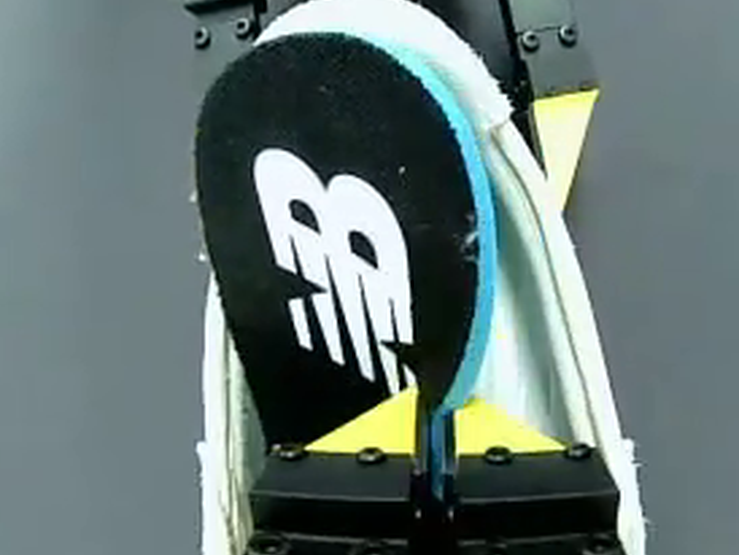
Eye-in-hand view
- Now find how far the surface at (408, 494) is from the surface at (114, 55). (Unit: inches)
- It comes to 10.0 in.
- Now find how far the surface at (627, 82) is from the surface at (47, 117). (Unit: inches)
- It comes to 10.7 in.
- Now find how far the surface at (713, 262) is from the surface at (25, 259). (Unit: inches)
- It comes to 11.5 in.
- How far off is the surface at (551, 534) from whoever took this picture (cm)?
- The depth is 7.9 cm.
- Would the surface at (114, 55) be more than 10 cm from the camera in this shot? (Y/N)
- Y
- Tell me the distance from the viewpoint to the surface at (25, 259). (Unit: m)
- About 0.235 m.
